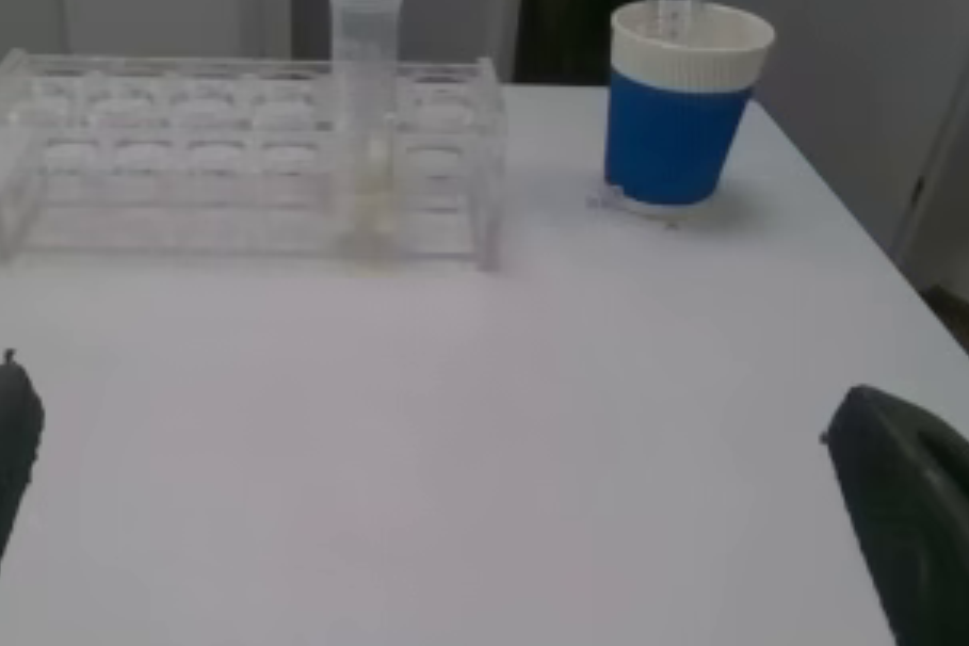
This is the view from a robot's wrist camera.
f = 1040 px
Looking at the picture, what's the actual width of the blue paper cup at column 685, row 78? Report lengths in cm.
Approximately 6.3 centimeters

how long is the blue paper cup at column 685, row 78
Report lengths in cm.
Approximately 9.0 centimeters

